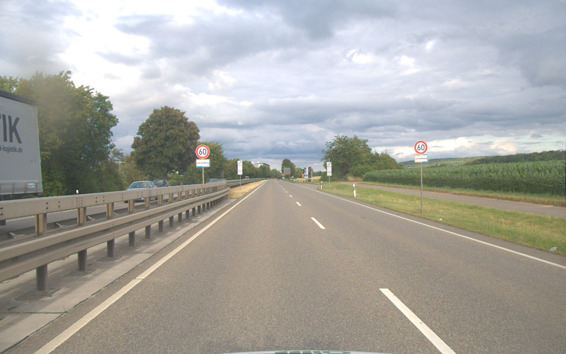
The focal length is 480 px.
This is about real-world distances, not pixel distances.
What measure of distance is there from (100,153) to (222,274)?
43.2 meters

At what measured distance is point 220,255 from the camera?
9.24m

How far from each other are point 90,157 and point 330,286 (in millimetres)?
46308

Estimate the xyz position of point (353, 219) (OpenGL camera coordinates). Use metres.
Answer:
(2.43, -1.59, -17.51)

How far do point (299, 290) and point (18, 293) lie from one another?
3635 mm

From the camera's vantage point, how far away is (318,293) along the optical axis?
639cm

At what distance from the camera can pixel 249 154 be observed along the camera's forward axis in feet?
197

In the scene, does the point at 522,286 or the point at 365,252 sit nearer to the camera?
the point at 522,286

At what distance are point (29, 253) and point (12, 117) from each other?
1100 centimetres

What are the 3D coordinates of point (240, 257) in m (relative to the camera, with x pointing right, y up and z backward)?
(-0.89, -1.51, -9.05)

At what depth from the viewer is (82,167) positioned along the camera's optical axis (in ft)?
155

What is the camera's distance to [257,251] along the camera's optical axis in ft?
32.1

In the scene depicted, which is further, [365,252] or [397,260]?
[365,252]

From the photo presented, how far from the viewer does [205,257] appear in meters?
9.15

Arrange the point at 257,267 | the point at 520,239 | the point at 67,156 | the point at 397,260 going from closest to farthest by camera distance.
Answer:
the point at 257,267 → the point at 397,260 → the point at 520,239 → the point at 67,156

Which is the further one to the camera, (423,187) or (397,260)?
(423,187)

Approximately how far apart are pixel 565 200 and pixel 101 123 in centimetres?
4042

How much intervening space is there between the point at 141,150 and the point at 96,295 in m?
76.3

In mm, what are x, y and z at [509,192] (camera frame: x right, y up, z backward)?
(13444, -1076, -28812)

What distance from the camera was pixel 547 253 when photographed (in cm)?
957

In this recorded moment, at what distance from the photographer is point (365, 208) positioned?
2347 centimetres

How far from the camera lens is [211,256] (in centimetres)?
916

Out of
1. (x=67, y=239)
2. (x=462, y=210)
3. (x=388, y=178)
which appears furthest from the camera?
(x=388, y=178)
